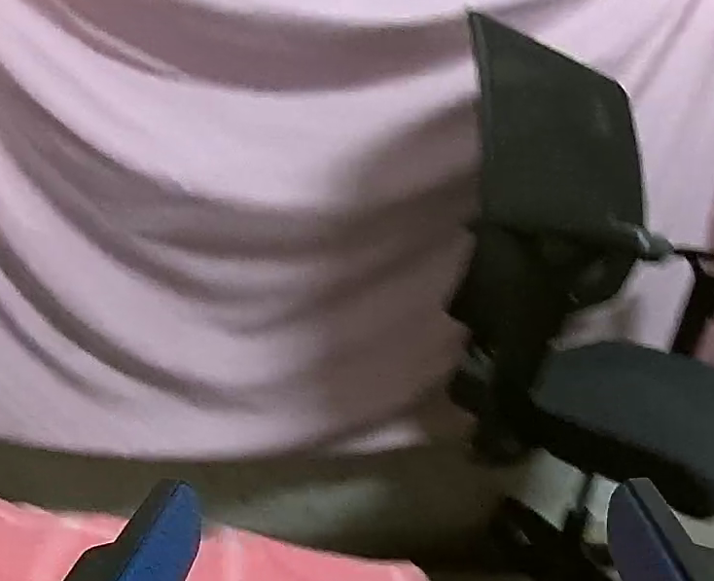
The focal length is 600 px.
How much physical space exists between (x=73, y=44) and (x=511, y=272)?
76.0cm

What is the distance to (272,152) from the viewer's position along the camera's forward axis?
0.920 meters

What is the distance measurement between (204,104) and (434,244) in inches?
17.45

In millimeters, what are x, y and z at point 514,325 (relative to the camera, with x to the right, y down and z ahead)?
(166, 36, 619)

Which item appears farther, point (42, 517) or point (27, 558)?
point (42, 517)

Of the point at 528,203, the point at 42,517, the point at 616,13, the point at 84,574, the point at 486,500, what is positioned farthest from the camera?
the point at 486,500

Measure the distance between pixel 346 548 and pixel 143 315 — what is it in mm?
627

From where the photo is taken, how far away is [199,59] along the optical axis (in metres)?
0.886

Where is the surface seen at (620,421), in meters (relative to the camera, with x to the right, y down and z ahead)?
(0.286, 0.141, 0.596)

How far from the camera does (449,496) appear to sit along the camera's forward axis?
1.169 meters

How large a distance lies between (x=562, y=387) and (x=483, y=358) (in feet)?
0.592

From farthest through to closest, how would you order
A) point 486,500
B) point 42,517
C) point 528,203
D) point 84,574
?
point 486,500 > point 528,203 > point 42,517 > point 84,574

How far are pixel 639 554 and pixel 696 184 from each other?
118.0 cm

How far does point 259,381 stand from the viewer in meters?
0.978

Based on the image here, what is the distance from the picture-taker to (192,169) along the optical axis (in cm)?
88.8

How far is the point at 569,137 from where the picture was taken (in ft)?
2.803

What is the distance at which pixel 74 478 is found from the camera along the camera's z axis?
1.001 metres

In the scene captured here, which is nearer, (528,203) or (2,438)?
(528,203)

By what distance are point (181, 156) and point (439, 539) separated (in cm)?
90.8

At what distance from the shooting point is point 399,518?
1.159m

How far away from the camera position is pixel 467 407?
0.748 meters

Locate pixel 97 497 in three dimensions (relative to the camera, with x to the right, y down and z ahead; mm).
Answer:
(-501, 385, 1017)

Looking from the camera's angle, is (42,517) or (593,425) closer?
(42,517)
